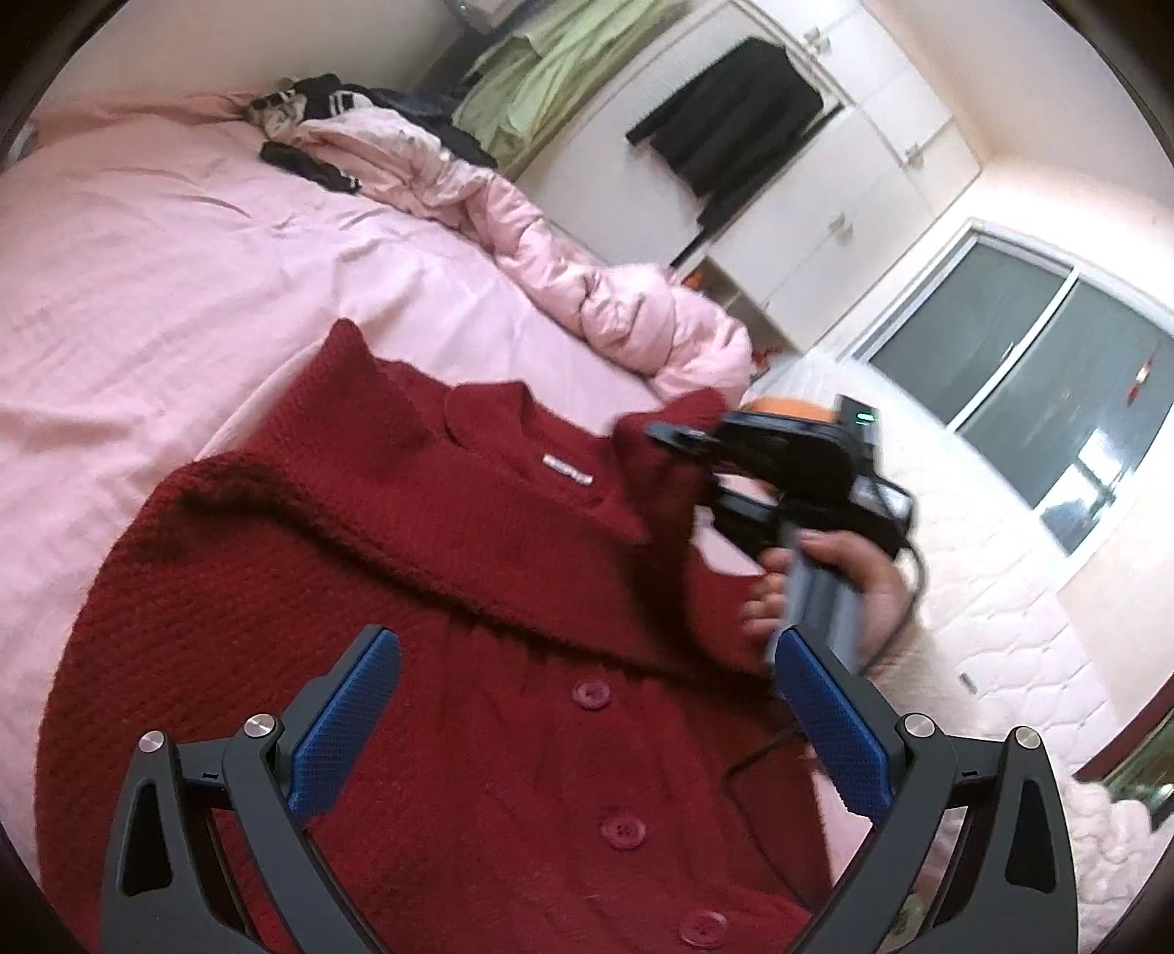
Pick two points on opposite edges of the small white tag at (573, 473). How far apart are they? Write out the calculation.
Actual span: about 5.6 cm
Edge pixels: (543, 458), (591, 483)
Span in the image = sqrt((591 - 543)^2 + (483 - 458)^2) = 54 px
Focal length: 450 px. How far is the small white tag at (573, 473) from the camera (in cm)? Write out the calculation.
Distance = focal length * actual span / span in the image = 450 * 5.6 / 54 = 46.7 cm
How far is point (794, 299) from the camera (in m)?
1.61
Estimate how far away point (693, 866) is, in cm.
18.2
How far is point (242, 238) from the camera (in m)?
0.31
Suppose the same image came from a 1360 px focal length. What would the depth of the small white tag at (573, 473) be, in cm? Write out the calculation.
Distance = focal length * actual span / span in the image = 1360 * 5.6 / 54 = 141.0 cm
